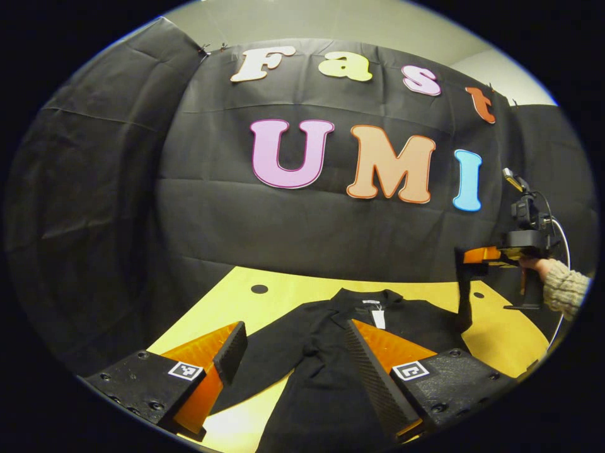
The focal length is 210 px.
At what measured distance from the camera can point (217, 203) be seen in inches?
27.85

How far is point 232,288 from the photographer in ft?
1.786

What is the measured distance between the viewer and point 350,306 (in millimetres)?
486

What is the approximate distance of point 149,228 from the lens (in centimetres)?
66.4

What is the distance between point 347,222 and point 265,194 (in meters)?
0.317

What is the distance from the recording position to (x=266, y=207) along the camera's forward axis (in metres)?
0.707

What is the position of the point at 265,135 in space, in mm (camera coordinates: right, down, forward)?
(-137, -390, 672)

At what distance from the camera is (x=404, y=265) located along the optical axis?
0.702 m

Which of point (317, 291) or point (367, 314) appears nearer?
point (367, 314)

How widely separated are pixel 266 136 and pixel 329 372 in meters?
0.810

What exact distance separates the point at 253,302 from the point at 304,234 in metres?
0.332

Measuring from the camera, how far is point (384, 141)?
61.8 centimetres

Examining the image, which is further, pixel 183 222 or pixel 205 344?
pixel 183 222

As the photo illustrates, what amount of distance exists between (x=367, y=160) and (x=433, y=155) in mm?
295

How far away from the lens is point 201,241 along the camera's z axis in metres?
0.729

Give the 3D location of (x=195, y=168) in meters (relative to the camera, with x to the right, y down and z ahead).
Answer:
(-0.431, -0.265, 0.689)

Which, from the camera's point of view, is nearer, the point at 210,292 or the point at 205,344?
the point at 205,344
